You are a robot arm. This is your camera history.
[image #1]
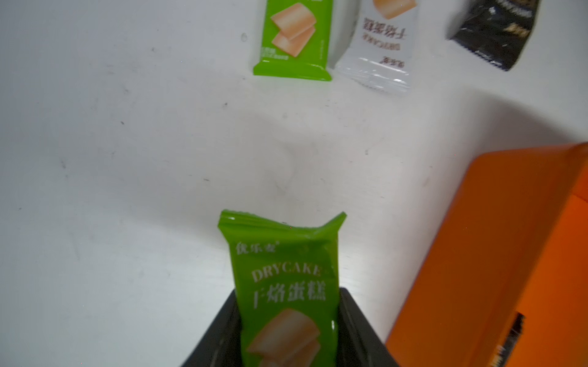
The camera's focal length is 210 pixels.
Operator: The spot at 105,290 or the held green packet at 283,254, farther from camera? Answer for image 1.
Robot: Of the pair the spot at 105,290 and the held green packet at 283,254, the one farther out is the spot at 105,290.
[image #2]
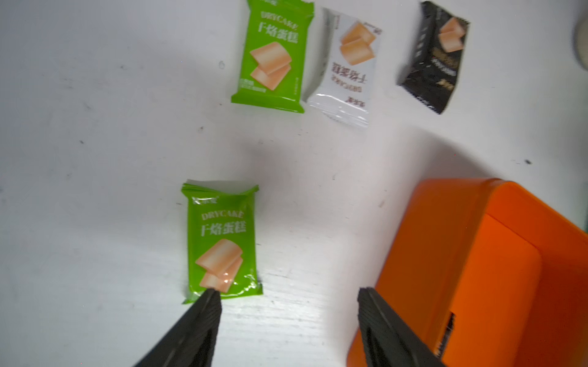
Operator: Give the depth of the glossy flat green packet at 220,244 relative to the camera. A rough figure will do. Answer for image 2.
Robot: Seen from the camera, the glossy flat green packet at 220,244 lies at a depth of 138 millimetres.
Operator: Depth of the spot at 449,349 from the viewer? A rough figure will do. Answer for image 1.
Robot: Looking through the camera, the spot at 449,349 is about 114 millimetres away.
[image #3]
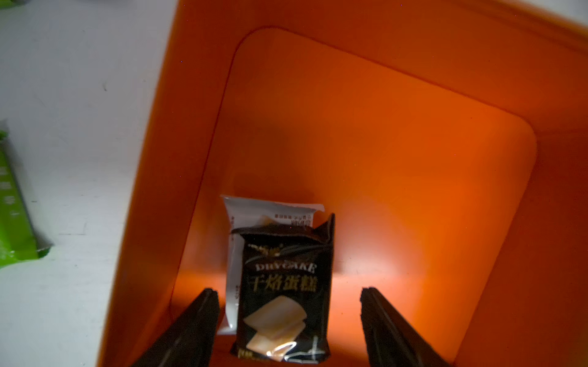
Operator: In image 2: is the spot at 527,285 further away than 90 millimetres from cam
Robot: Yep.
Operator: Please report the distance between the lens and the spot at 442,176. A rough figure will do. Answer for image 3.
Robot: Looking through the camera, the spot at 442,176 is about 122 millimetres away.
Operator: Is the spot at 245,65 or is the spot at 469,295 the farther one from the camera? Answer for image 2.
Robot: Between the spot at 469,295 and the spot at 245,65, the one that lies farther from the camera is the spot at 469,295.
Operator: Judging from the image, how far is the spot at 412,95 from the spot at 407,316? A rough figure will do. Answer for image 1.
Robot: From the spot at 412,95 to the spot at 407,316 it is 150 millimetres.
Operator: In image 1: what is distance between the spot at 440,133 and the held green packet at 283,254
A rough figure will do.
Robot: The direct distance between the spot at 440,133 and the held green packet at 283,254 works out to 150 millimetres.
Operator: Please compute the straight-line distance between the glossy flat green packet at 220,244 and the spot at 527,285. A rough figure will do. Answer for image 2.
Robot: A straight line from the glossy flat green packet at 220,244 to the spot at 527,285 would be 316 millimetres long.
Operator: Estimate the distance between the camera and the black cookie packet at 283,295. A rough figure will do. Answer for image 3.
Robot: The black cookie packet at 283,295 sits 95 millimetres from the camera.
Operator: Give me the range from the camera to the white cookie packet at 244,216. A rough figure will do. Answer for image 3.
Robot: The white cookie packet at 244,216 is at a depth of 106 millimetres.
